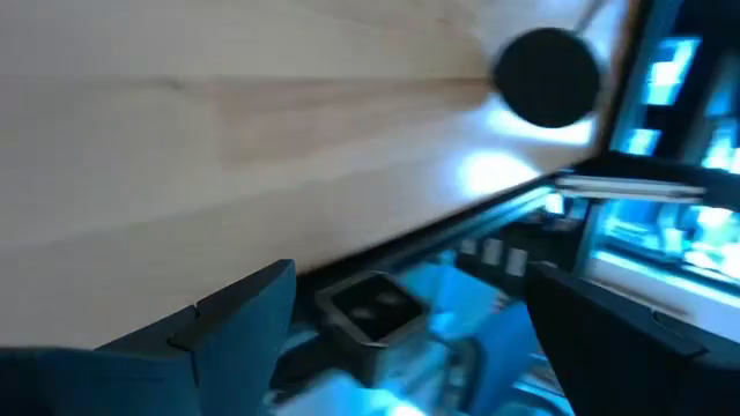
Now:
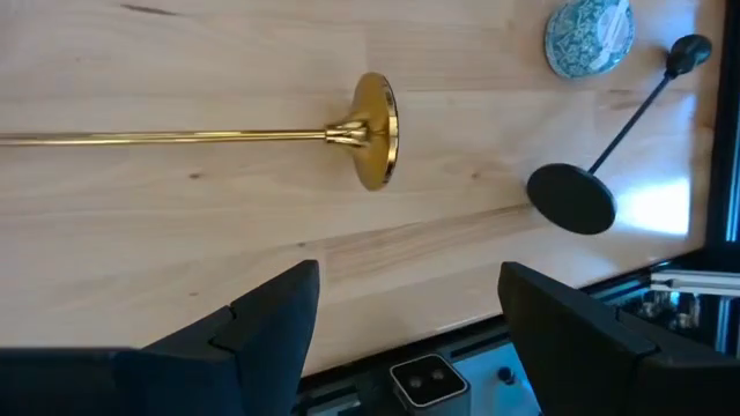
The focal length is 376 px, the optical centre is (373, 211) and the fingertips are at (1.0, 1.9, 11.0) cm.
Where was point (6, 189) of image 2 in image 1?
out of view
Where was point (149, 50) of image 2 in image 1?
out of view
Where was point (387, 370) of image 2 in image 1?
[313, 297]
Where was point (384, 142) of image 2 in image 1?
out of view
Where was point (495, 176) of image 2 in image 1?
[463, 29]
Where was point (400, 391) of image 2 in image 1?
[338, 324]
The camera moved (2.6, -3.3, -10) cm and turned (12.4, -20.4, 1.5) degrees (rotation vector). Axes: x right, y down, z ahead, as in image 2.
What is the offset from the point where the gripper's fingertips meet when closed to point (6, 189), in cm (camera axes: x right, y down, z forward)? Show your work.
Same point in image 1: out of view, so can't triangulate
Depth ≈ 17.8 cm
Right of the camera ≈ -17.6 cm
Down from the camera ≈ -1.1 cm
From the fingertips = (right, down, depth) - fingertips = (-17.6, -1.1, 17.8) - (1.0, 1.9, 11.0) = (-18.6, -3.0, 6.8) cm
Would the fingertips close on that exact spot? no
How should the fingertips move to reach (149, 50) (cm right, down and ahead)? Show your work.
Same point in image 1: out of view, so can't triangulate
Depth ≈ 19.5 cm
Right of the camera ≈ -11.8 cm
Down from the camera ≈ -8.5 cm
From the fingertips = (right, down, depth) - fingertips = (-11.8, -8.5, 19.5) - (1.0, 1.9, 11.0) = (-12.8, -10.4, 8.5) cm
Would the fingertips close on that exact spot? no
